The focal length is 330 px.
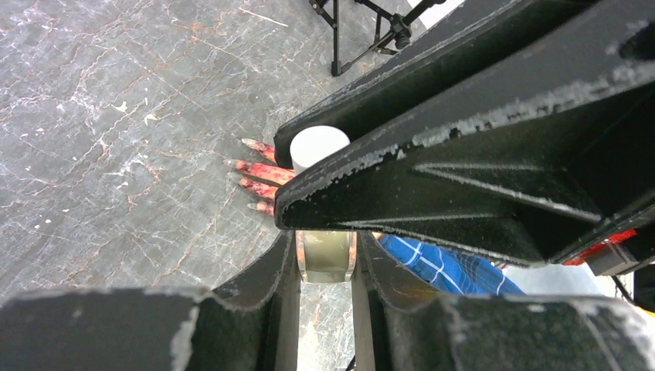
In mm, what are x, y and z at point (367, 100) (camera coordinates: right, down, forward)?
(9, -22, 85)

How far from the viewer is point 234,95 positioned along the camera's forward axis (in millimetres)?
386

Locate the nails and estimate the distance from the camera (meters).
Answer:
(234, 164), 0.356 meters

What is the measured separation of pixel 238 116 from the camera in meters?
0.380

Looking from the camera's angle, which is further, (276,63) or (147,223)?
(276,63)

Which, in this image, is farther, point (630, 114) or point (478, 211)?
point (478, 211)

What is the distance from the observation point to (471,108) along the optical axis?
66mm

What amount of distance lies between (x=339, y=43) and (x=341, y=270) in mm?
480

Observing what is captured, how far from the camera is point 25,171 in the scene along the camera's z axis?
0.852ft

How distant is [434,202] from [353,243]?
0.033m

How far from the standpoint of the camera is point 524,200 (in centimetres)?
8.1

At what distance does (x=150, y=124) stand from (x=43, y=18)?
12.5cm

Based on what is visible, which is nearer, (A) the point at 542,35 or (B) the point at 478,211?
(A) the point at 542,35

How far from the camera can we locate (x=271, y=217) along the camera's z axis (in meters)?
0.364

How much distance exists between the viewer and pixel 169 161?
0.323 m

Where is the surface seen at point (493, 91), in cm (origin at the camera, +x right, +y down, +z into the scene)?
(3.1, -1.9, 6.5)

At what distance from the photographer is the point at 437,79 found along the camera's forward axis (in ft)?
0.270

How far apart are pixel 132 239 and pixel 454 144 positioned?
29.7cm
